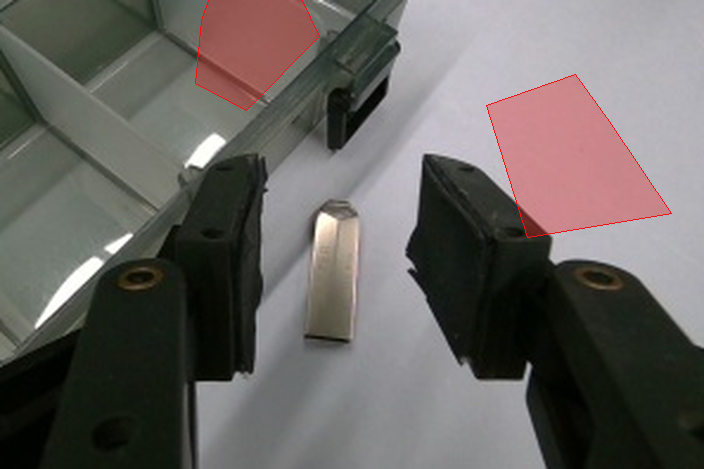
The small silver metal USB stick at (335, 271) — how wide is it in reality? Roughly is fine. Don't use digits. thirteen millimetres
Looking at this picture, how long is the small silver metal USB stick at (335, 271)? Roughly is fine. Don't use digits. thirty-nine millimetres
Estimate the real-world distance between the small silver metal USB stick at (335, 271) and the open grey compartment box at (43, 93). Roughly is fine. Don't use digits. eighty-seven millimetres
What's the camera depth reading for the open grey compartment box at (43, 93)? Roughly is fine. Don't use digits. one hundred twenty-seven millimetres
